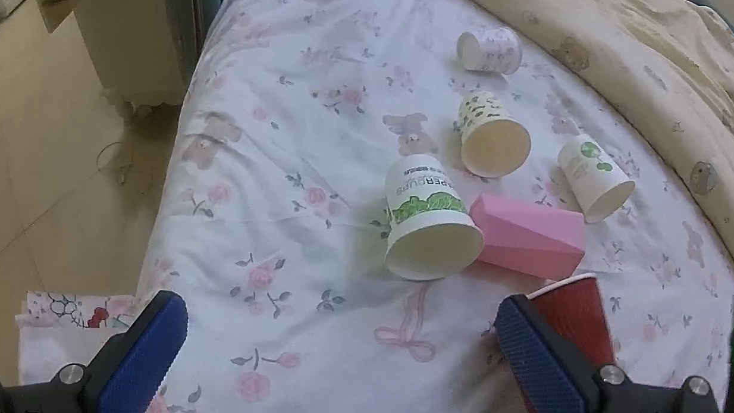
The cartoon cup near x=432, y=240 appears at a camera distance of twenty-four centimetres.
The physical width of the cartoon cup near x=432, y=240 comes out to six centimetres.
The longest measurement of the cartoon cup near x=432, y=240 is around nine centimetres.
